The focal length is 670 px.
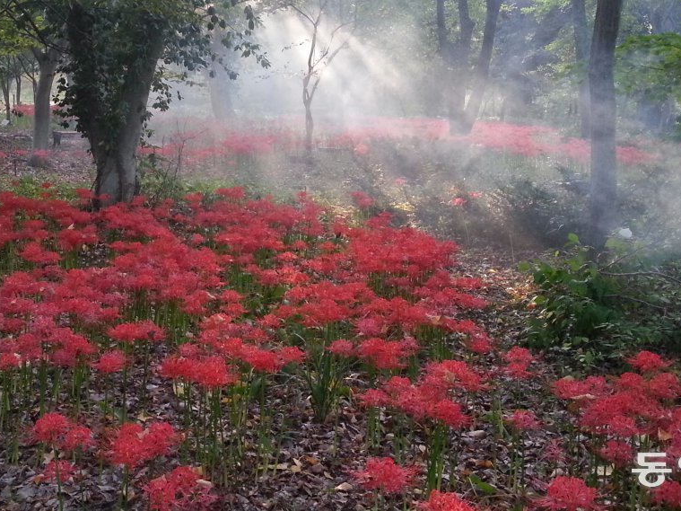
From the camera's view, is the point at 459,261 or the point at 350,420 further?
the point at 459,261

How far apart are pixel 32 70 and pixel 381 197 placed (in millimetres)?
11712

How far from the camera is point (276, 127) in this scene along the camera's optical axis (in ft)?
73.6

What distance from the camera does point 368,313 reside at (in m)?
5.19

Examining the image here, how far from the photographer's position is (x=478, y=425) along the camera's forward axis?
4.99 metres

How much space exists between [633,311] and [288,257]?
136 inches

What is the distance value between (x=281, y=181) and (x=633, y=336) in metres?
9.79

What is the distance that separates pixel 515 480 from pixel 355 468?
944 mm

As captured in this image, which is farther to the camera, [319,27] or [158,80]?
[319,27]

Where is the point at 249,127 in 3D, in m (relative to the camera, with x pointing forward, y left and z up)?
(22.48, 3.05, 4.31)

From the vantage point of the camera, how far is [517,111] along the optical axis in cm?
3590

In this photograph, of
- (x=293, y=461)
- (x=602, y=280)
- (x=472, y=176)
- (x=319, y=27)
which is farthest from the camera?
(x=319, y=27)

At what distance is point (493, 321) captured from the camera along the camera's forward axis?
7.38 meters

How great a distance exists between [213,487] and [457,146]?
14.7 m

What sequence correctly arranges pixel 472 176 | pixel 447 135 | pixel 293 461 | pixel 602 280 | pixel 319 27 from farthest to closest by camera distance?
pixel 319 27 > pixel 447 135 > pixel 472 176 > pixel 602 280 > pixel 293 461

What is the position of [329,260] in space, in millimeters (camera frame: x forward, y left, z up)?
(6400, 106, -51)

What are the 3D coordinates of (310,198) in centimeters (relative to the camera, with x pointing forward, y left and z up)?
(1315, 59, 112)

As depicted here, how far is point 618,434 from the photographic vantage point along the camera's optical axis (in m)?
3.40

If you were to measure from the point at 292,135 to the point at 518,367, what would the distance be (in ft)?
54.4

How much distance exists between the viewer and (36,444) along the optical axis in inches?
165

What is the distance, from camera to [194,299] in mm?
4714

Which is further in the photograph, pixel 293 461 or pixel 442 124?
pixel 442 124

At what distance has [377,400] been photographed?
12.1 feet
